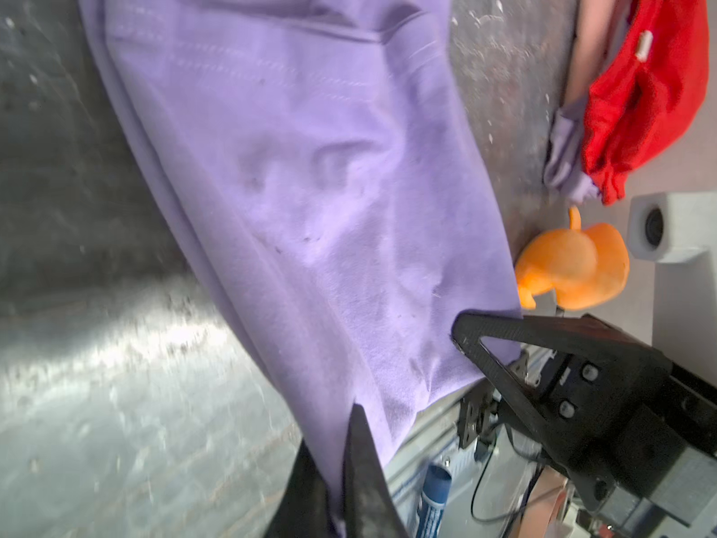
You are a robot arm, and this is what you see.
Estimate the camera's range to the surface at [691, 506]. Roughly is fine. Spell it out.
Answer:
Thirteen centimetres
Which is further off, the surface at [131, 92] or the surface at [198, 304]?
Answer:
The surface at [198, 304]
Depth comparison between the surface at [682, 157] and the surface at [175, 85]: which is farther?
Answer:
The surface at [682, 157]
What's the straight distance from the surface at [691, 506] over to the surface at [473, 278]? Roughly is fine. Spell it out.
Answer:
Eleven centimetres
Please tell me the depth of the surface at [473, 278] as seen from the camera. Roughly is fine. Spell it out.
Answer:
Eighteen centimetres
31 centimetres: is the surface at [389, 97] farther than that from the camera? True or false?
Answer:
False
